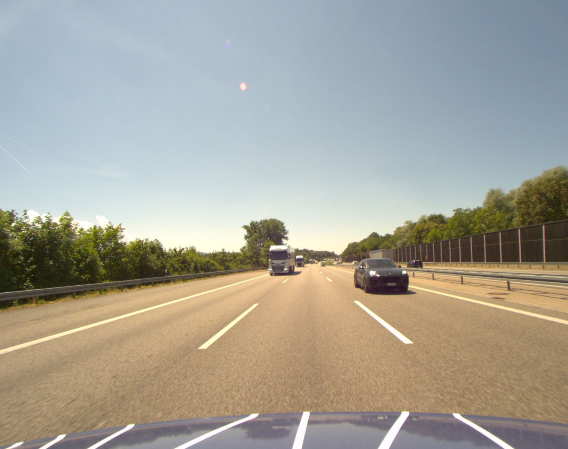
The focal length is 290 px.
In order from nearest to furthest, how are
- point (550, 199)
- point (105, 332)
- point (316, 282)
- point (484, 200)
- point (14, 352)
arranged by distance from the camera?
point (14, 352) < point (105, 332) < point (316, 282) < point (550, 199) < point (484, 200)

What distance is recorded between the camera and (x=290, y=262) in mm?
40184

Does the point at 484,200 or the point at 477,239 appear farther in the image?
the point at 484,200

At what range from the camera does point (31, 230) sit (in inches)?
727

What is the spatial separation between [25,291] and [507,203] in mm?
76230

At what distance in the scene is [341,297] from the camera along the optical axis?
12619mm

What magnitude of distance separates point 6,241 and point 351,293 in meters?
17.5

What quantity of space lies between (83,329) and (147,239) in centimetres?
2780

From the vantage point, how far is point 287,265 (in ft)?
122

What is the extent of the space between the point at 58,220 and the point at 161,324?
17970mm

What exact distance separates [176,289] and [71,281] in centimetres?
618

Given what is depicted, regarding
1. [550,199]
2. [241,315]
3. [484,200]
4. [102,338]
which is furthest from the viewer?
[484,200]

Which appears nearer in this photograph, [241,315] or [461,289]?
[241,315]

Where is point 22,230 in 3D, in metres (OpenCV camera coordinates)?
(-15.18, 0.52, 18.55)

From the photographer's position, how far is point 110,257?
2912 centimetres

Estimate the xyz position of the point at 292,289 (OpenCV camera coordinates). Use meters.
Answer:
(0.61, 4.06, 17.78)

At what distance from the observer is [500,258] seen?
4101 cm

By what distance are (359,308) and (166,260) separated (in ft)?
90.7

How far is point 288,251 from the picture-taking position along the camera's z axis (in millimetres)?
38058

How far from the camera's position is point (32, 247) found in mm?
18542

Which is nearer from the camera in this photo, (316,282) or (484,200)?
(316,282)

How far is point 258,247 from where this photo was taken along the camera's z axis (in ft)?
244

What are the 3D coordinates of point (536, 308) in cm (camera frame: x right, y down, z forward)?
(792, 260, 826)
